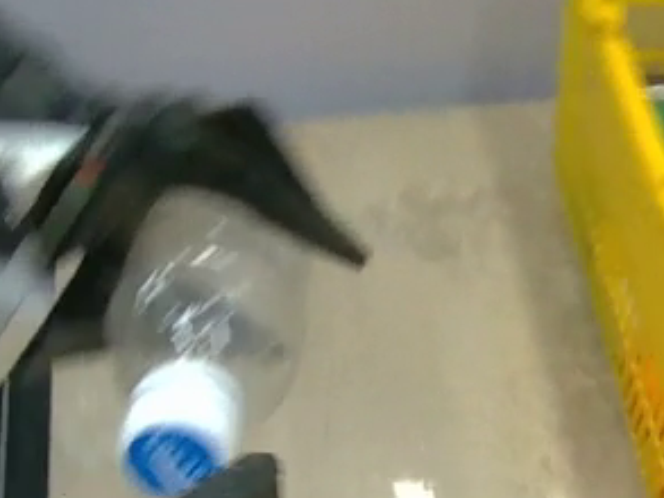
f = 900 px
Of point column 397, row 130 and the capped bottle at column 207, row 338, the camera is closer to the capped bottle at column 207, row 338.
The actual distance between point column 481, row 415 and the capped bottle at column 207, row 338 is close to 40.5 cm.
The z-distance from the camera to point column 368, row 157 is 81.2 cm.
The depth gap between point column 422, row 431 and the farther point column 508, row 71 is 24.8 cm.
Weighing point column 436, row 5 against point column 481, row 415 for camera distance, the nearer is point column 481, row 415.
Looking through the camera, point column 606, row 379 is about 65.4 cm away.
Point column 422, row 431 and point column 397, row 130 are 31.5 cm apart.
The distance separating point column 508, row 71 and point column 606, row 379 is roughly 35.1 cm.
